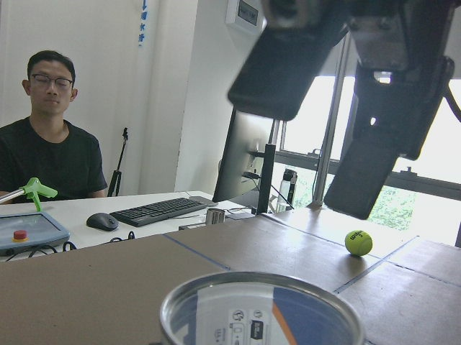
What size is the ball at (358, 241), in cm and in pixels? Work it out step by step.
Physical size: about 6.1 cm
Edges: (358, 231), (358, 255)
Apparent size = 255 - 231 = 24 px
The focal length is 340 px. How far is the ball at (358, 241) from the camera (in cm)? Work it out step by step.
Distance = focal length * physical size / apparent size = 340 * 6.1 / 24 = 86.4 cm
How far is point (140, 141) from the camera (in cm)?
266.6
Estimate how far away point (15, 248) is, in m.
0.794
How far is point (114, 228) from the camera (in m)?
1.068
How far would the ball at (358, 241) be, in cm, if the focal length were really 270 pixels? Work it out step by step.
Distance = focal length * physical size / apparent size = 270 * 6.1 / 24 = 68.6 cm
